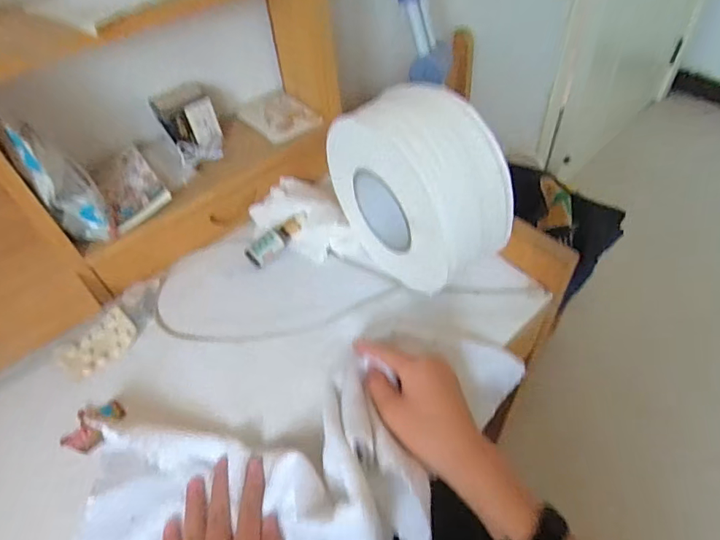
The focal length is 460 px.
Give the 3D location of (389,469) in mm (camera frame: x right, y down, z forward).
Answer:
(24, 162, 373)

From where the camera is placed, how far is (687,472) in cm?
119.1

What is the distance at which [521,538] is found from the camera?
358 mm

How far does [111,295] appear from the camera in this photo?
58.5 centimetres

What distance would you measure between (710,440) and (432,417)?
117.0 centimetres

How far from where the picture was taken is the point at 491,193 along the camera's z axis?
44.2cm

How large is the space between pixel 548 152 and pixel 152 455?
147.0 centimetres

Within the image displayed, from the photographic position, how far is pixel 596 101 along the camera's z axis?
1.38 m

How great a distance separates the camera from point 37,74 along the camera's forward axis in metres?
0.50

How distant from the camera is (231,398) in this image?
48.7 cm

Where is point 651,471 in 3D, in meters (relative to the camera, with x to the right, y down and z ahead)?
(0.833, 0.576, 1.301)

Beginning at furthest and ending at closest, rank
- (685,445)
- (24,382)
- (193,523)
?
(685,445), (24,382), (193,523)

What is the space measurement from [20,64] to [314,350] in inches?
16.55

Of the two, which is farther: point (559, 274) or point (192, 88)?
point (192, 88)

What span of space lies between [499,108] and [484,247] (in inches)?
43.43

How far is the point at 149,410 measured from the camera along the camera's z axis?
0.49 metres

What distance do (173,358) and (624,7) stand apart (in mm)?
1368

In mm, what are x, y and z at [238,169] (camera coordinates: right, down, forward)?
(-166, -137, 634)

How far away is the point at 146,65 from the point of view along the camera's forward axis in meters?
0.62

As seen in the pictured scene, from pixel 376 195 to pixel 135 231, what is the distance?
0.30 m

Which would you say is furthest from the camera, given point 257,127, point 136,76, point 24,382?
point 257,127

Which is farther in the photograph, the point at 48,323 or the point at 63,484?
the point at 48,323

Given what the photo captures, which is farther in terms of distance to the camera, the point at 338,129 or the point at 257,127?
the point at 257,127
